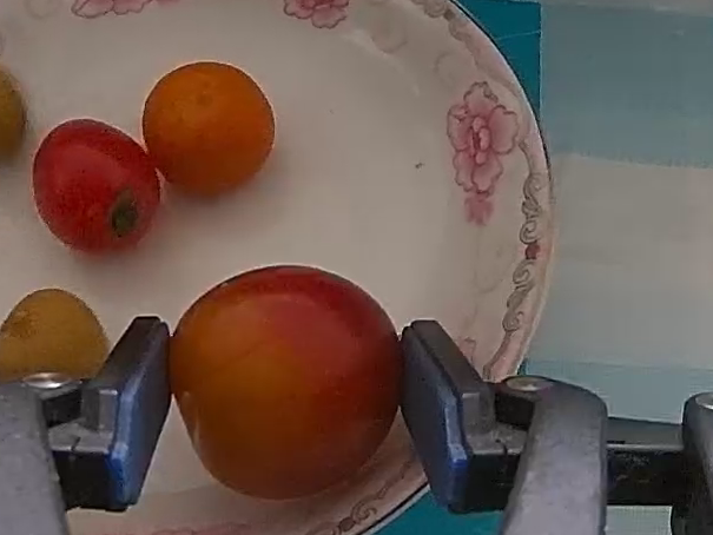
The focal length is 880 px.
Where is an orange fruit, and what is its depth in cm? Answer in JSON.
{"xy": [208, 127], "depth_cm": 20.6}
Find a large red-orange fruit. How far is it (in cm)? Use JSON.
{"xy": [284, 380], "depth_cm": 12.5}
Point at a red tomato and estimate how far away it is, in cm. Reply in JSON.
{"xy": [96, 185], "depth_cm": 19.8}
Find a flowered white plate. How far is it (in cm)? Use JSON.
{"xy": [393, 38], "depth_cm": 22.5}
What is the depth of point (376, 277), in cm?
19.9
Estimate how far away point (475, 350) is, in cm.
16.7
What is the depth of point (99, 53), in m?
0.25
